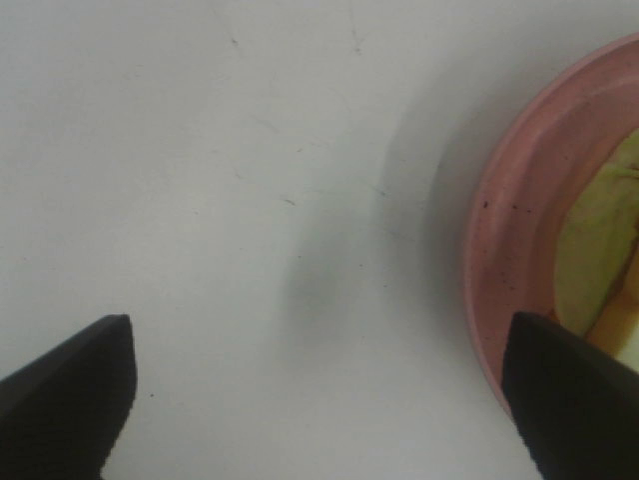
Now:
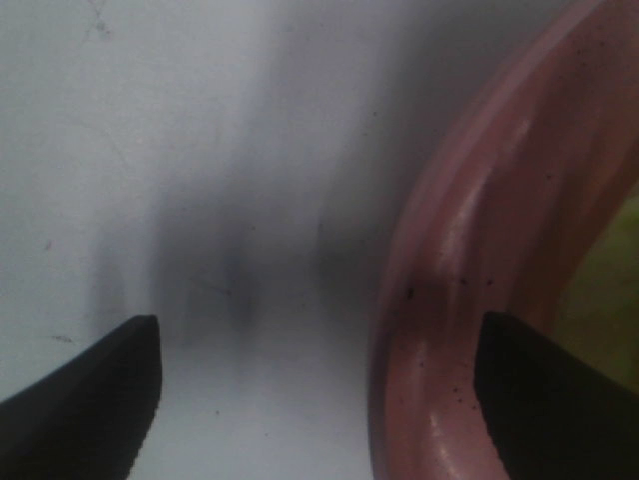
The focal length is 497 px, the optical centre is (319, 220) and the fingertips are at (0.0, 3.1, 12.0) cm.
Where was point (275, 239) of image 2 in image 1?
[414, 167]
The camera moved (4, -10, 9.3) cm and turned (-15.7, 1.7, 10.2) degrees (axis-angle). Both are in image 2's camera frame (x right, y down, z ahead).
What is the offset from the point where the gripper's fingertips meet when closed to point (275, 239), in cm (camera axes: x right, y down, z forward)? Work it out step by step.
Match in image 1: (414, 167)
Lens distortion: small
Corrected for the turn = (414, 167) rotated by (15.7, -1.7, -10.2) degrees = (381, 6)
Disparity in y = 6 - 239 = -233 px
Pixels from centre = 6 - 220 = -214 px
Depth = (focal length * move down - pixels from centre * move ahead) / disparity = (497 * (-10) - (-214) * 9.3) / (-233) = (-4970 - (-1990.2)) / (-233) = -2979.8 / (-233) = 12.8 cm
Right of the camera = (x - centre x) * depth / focal length = (275 - 319) * 12.8 / 497 = -1.1 cm
Down from the camera = (y - centre y) * depth / focal length = (239 - 220) * 12.8 / 497 = 0.5 cm
From the fingertips = (right, down, depth) - fingertips = (-1.1, 0.5, 12.8) - (0.0, 3.1, 12.0) = (-1.1, -2.6, 0.8) cm
Would the fingertips close on that exact spot? no
